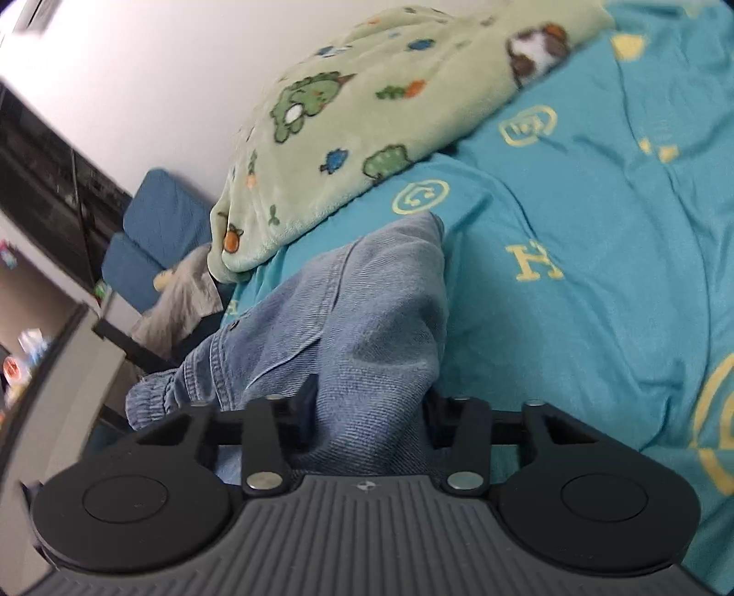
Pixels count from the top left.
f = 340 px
Operator: quick q: point (545, 194) under 100 mm from the cam? Reply YES or NO.
Robot: NO
Operator: quick q: point (578, 91) under 190 mm from the cam? Reply YES or NO.
Robot: NO
Operator: quick q: point (264, 441) under 90 mm from the cam? Reply YES or NO.
Robot: YES
